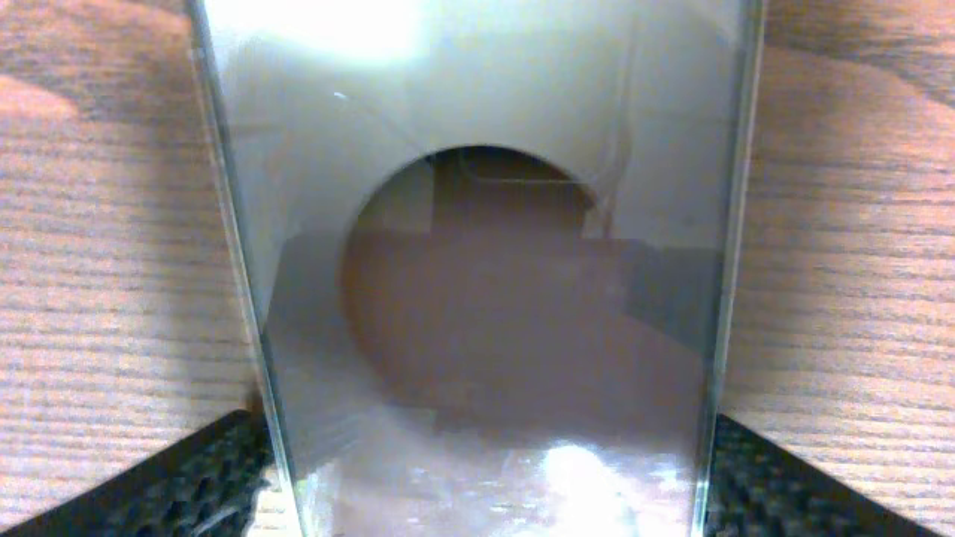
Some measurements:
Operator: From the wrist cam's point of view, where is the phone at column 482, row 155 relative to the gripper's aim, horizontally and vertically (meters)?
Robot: right by 0.001 / up by 0.055
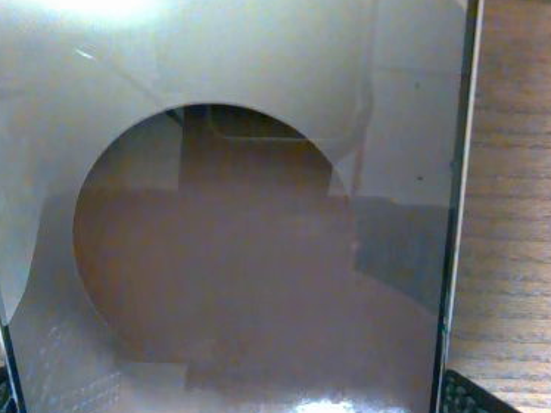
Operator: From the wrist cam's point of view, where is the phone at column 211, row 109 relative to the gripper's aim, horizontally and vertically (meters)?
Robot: left by 0.002 / up by 0.055
